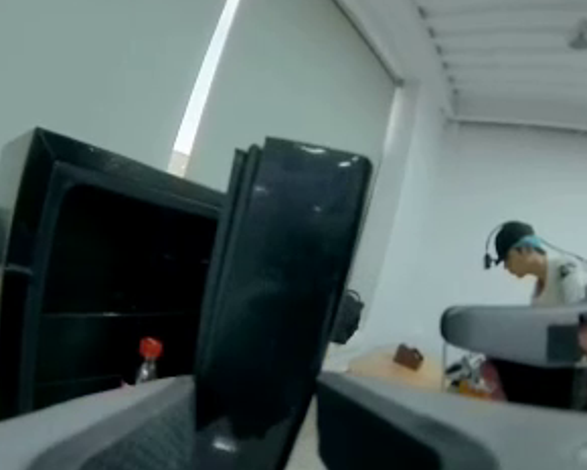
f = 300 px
Comparing pixel (409,323) with pixel (197,7), the object at greater depth is pixel (409,323).
From the viewpoint of this photo, pixel (17,67) is 582 millimeters away.
The distance separating pixel (409,323) and pixel (17,67) is roughly 3275 millimeters.
The distance between the lens and pixel (237,347) is 105 millimeters.
Pixel (63,19) lies at a distance from pixel (434,181) of about 3028 millimeters.
Seen from the camera, pixel (63,19) lies at a depth of 640 millimeters.
In this image, the depth of pixel (434,181) is roughly 2876 millimeters.
Seen from the camera, pixel (152,132) lies at a depth of 980 millimeters.
